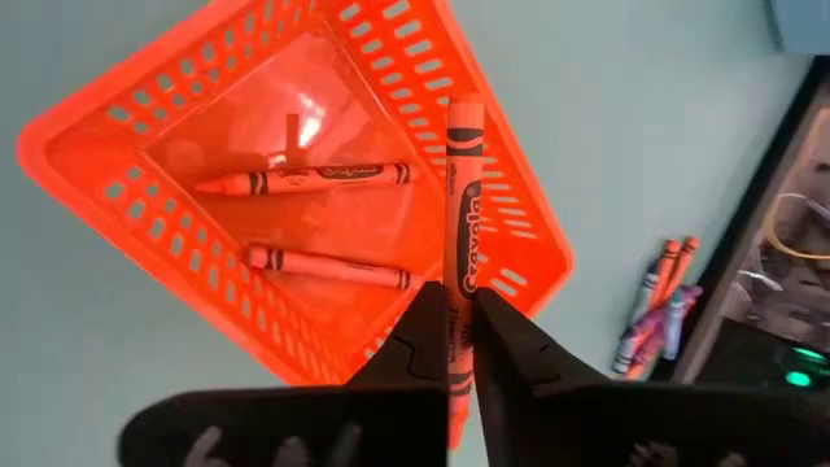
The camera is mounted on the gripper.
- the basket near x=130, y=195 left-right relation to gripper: left
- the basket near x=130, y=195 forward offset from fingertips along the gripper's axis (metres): 0.017
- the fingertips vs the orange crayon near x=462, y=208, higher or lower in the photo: lower
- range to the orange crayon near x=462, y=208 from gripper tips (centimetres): 2.7
